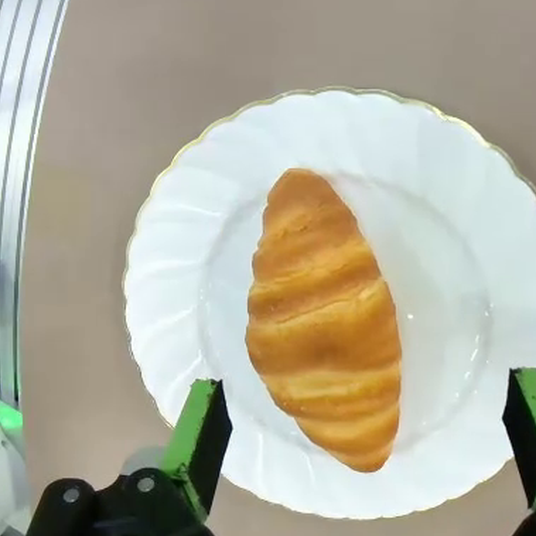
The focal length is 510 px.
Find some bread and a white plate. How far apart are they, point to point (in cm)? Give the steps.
Bread: at (321, 335), depth ≈ 20.1 cm
White plate: at (463, 236), depth ≈ 22.5 cm
Offset across the image ≈ 7.4 cm
Depth offset = 22.5 − 20.1 = 2.4 cm
Distance = √(offset across the image² + depth offset²) = √(7.4² + 2.4²) = 7.8 cm
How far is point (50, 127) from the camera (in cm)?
25.6
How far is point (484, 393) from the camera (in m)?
0.24
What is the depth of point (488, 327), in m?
0.23
